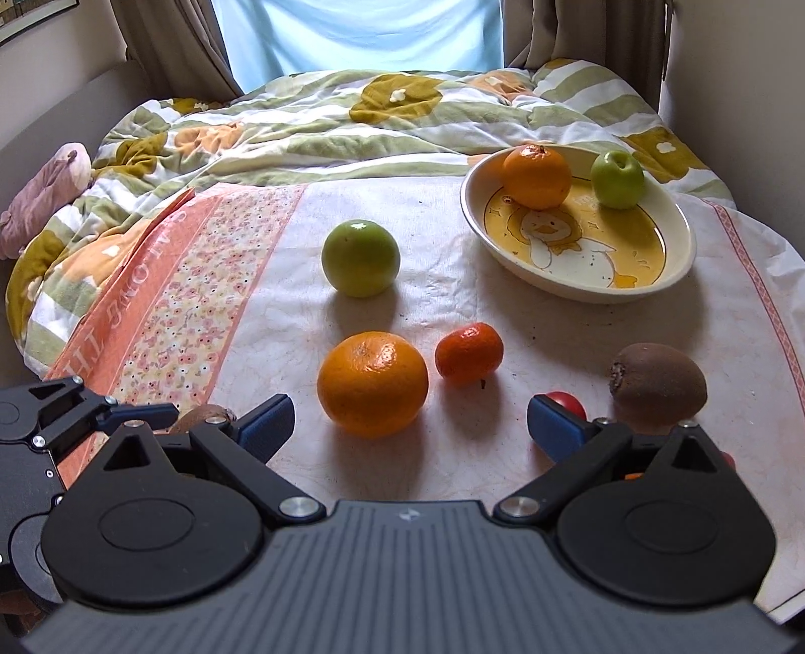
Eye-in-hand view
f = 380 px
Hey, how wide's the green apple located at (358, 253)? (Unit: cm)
5.3 centimetres
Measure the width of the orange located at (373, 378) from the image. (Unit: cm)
5.6 centimetres
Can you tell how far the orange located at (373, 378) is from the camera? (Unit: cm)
18.2 centimetres
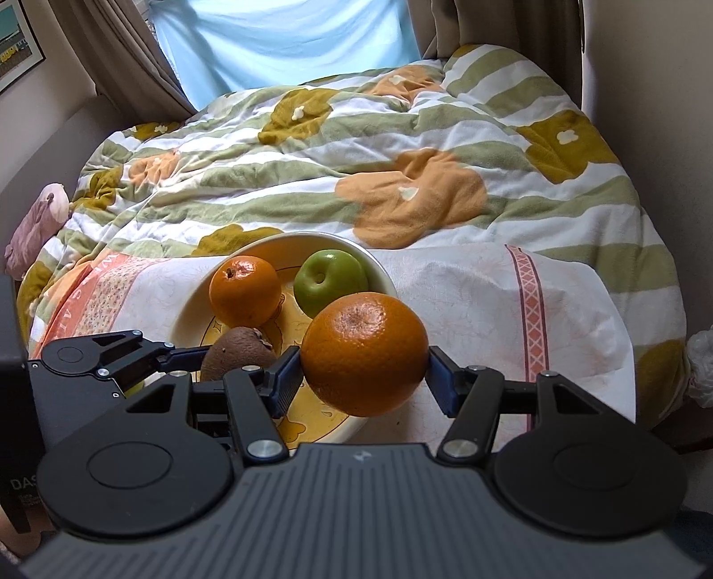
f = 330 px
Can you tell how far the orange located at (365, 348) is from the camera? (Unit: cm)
11.5 centimetres
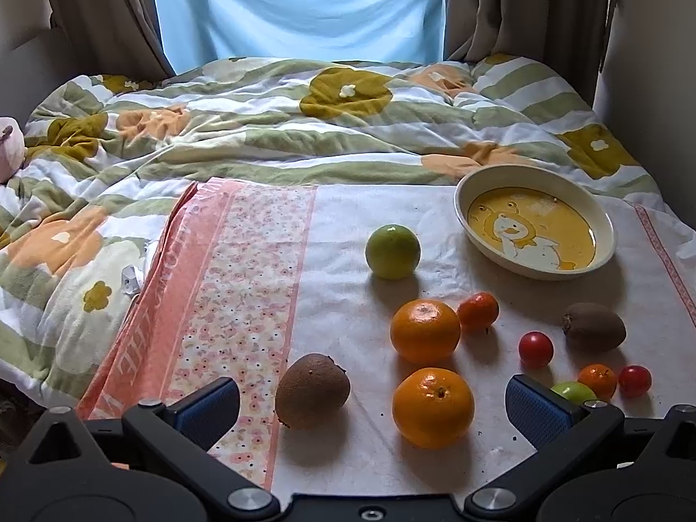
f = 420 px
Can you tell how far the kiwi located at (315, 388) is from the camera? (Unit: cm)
30.1 centimetres
